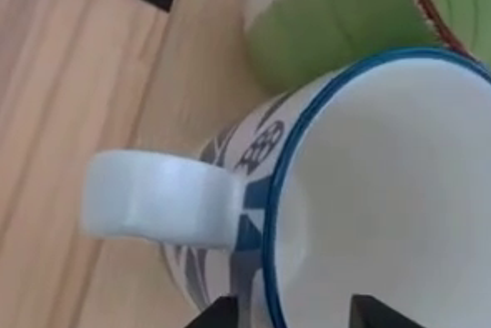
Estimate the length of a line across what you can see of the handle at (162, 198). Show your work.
Actual size ≈ 1.7 cm
Edge pixels: (158, 241), (168, 155)
Apparent size = √((168 − 158)² + (241 − 155)²) = 87 px
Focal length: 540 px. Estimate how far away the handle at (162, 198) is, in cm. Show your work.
Depth = focal length × actual size / apparent size = 540 × 1.7 / 87 = 10.6 cm
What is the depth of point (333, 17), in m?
0.146
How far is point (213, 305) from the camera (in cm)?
9.9
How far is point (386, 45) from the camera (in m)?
0.140
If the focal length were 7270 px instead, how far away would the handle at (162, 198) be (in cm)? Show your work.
Depth = focal length × actual size / apparent size = 7270 × 1.7 / 87 = 142.1 cm
